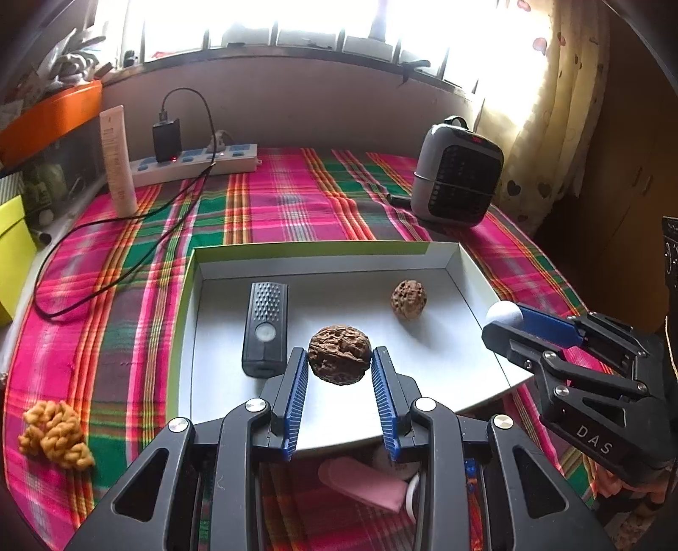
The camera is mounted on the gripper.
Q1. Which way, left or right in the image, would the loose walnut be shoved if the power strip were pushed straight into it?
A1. right

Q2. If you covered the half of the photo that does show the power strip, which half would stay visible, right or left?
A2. right

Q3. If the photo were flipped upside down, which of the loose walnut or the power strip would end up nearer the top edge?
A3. the loose walnut

